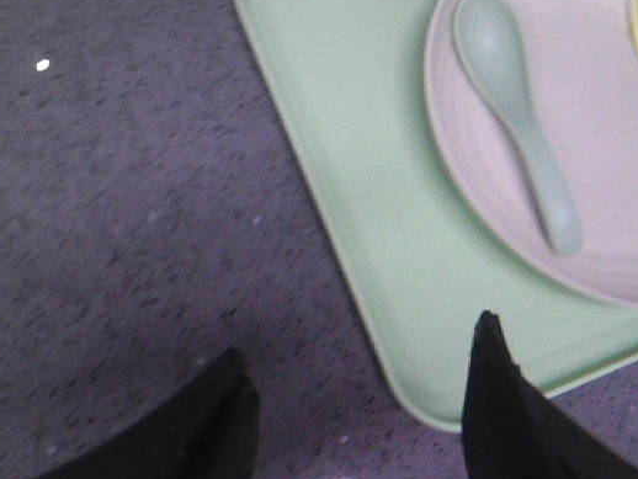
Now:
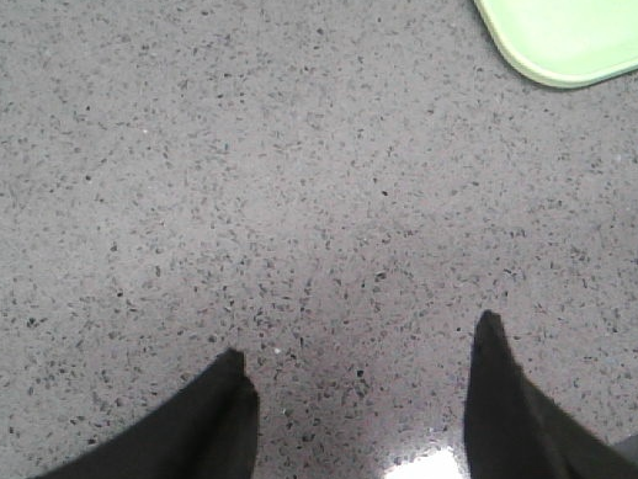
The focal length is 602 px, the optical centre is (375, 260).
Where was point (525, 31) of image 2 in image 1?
[416, 362]
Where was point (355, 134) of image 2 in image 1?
out of view
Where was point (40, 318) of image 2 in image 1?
out of view
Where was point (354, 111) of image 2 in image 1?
hidden
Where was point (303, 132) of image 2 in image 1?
out of view
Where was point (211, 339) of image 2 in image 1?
out of view
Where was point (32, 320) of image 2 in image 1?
out of view
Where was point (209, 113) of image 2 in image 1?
out of view
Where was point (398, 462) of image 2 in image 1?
out of view
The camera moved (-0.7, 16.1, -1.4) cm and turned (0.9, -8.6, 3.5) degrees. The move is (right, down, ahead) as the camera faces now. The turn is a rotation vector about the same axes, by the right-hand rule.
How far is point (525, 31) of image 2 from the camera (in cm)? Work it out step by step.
In image 1: (416, 362)
Lens distortion: small
With the camera's turn undone = (416, 362) rotated by (-0.9, 8.6, -3.5) degrees = (515, 369)
Disparity in y = 369 − 31 = 338 px
Pixels from centre = 369 − 260 = 109 px
Depth = (focal length × move down − pixels from centre × move ahead) ÷ disparity = (602 × 16.1 − 109 × (-1.4)) ÷ 338 = (9692.2 − (-152.6)) ÷ 338 = 9844.8 ÷ 338 = 29.1 cm
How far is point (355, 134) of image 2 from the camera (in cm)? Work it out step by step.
In image 1: out of view, so can't triangulate
Estimated depth ≈ 27.2 cm
